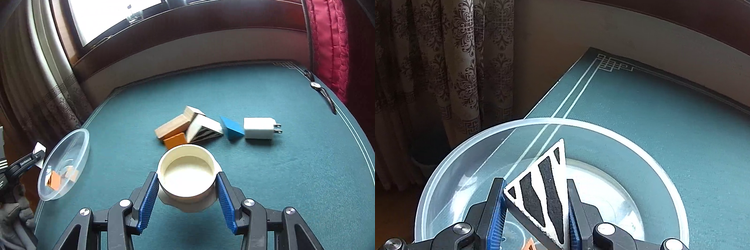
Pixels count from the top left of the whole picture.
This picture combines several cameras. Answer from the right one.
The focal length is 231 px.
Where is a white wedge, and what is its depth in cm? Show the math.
Location: (544, 201)
Endpoints: (512, 203), (568, 199)
Size in pixels = sqrt((568 - 512)^2 + (203 - 199)^2) = 56 px
True size: about 2.4 cm
Distance from the camera = focal length * true size / size in pixels = 231 * 2.4 / 56 = 9.9 cm
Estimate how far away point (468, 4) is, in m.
0.45
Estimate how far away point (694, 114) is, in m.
0.34
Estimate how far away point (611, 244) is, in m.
0.07
